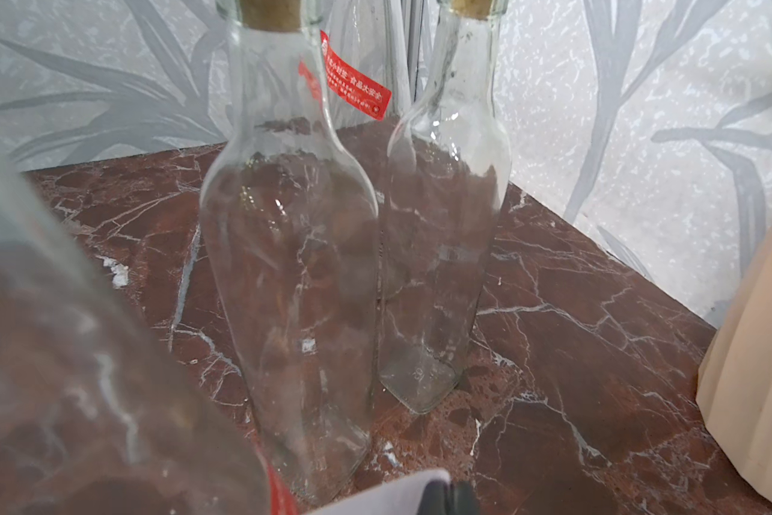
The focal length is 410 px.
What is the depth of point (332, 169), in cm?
14.5
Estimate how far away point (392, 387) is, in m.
0.305
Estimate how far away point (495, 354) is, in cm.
35.5
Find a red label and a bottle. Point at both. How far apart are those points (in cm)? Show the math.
Red label: pixel (352, 85), depth: about 27.0 cm
Bottle: pixel (448, 160), depth: about 19.2 cm
Gap in the image plane: about 9.1 cm
Depth gap = 27.0 - 19.2 = 7.8 cm
Straight-line distance = sqrt(gap in the image plane^2 + depth gap^2) = sqrt(9.1^2 + 7.8^2) = 12.0 cm
